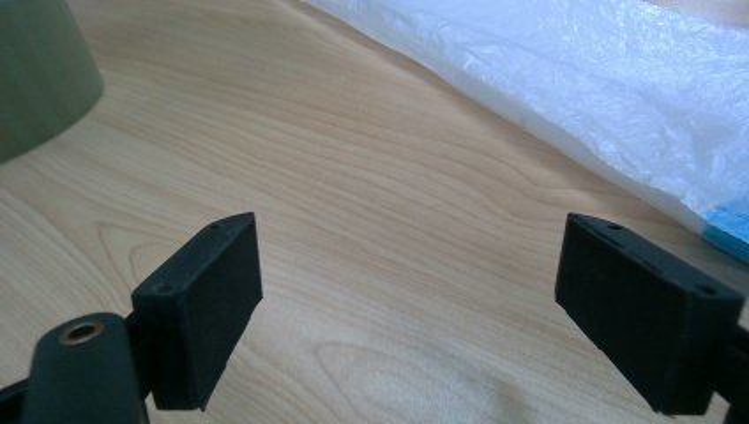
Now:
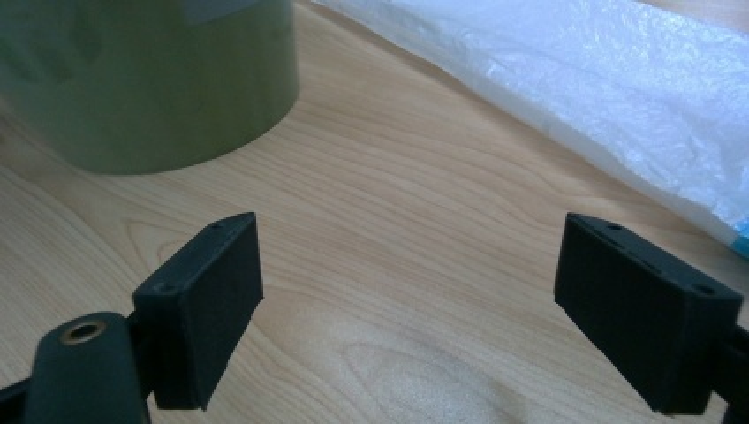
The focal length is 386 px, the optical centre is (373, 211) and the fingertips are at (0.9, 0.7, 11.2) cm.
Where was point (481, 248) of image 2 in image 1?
[456, 243]
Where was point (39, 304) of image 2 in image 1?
[6, 312]
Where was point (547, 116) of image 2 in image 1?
[523, 109]
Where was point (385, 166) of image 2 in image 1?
[362, 163]
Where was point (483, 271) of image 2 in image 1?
[457, 266]
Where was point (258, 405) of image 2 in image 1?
[228, 408]
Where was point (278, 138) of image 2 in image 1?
[253, 137]
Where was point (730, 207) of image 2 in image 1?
[699, 196]
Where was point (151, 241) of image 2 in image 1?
[122, 244]
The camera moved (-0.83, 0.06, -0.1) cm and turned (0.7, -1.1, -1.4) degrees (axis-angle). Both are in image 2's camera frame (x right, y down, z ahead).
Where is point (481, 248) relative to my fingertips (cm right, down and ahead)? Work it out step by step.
Match in image 1: (456, 243)
Lens distortion: small
Corrected for the turn = (456, 243) rotated by (-0.7, 1.1, 1.4) degrees = (463, 250)
Shift in x = 463 - 481 = -18 px
Pixels from centre = 463 - 373 = 90 px
Depth = (focal length · move right - pixels from centre · move ahead) / shift = (386 · (-0.83) - 90 · (-0.1)) / (-18) = (-320.38 - (-9)) / (-18) = -311.38 / (-18) = 17.3 cm
Right of the camera = (x - centre x) · depth / focal length = (481 - 373) · 17.3 / 386 = 4.8 cm
Down from the camera = (y - centre y) · depth / focal length = (248 - 211) · 17.3 / 386 = 1.7 cm
From the fingertips = (right, down, depth) - fingertips = (4.8, 1.7, 17.3) - (0.9, 0.7, 11.2) = (3.9, 1.0, 6.1) cm
Would closing now pinch that exact spot? no
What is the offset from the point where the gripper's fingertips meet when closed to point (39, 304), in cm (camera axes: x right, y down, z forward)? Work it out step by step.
Match in image 1: (6, 312)
Lens distortion: small
Corrected for the turn = (6, 312) rotated by (-0.7, 1.1, 1.4) degrees = (16, 306)
Shift in x = 16 - 39 = -23 px
Pixels from centre = 16 - 373 = -357 px
Depth = (focal length · move right - pixels from centre · move ahead) / shift = (386 · (-0.83) - (-357) · (-0.1)) / (-23) = (-320.38 - 35.7) / (-23) = -356.08 / (-23) = 15.5 cm
Right of the camera ≈ -13.6 cm
Down from the camera ≈ 3.8 cm
From the fingertips = (right, down, depth) - fingertips = (-13.6, 3.8, 15.5) - (0.9, 0.7, 11.2) = (-14.5, 3.1, 4.3) cm
Would closing now pinch that exact spot? no
